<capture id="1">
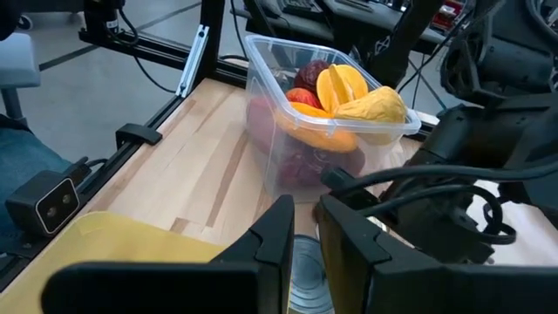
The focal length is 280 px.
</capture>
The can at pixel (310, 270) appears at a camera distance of 29.1 centimeters.
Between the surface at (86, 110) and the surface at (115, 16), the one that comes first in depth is the surface at (115, 16).
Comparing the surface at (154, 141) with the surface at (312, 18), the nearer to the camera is the surface at (154, 141).
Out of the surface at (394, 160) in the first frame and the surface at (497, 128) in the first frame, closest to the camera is the surface at (497, 128) in the first frame.
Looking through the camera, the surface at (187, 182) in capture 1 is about 38.2 centimeters away.
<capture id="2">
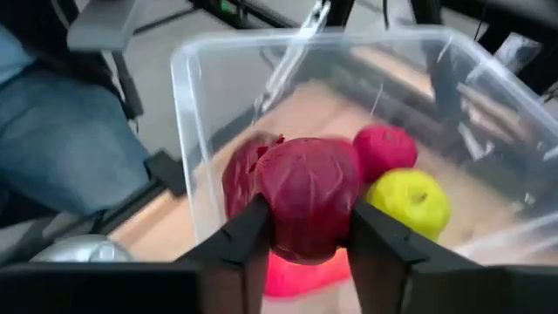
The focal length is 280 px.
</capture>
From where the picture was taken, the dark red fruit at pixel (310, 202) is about 9.2 centimeters away.
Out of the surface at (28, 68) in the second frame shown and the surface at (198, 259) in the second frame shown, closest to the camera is the surface at (198, 259) in the second frame shown.
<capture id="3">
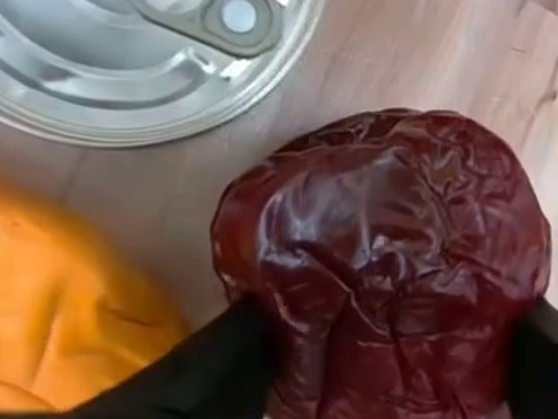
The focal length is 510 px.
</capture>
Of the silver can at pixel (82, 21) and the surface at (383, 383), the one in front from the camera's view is the surface at (383, 383).
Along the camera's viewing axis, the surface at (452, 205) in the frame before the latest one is 33.0 centimeters out.
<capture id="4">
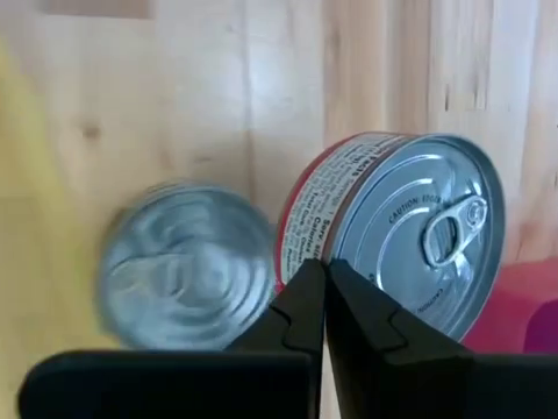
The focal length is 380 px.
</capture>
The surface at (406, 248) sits 12.5 centimeters from the camera.
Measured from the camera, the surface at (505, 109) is 26.9 centimeters away.
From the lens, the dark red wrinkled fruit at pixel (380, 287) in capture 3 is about 8.9 centimeters away.
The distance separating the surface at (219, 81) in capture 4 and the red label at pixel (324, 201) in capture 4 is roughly 10.6 centimeters.
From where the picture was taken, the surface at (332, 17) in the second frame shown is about 35.6 centimeters away.
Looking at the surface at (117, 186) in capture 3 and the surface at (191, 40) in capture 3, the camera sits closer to the surface at (191, 40) in capture 3.
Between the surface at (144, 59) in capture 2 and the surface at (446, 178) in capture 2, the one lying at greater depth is the surface at (144, 59) in capture 2.
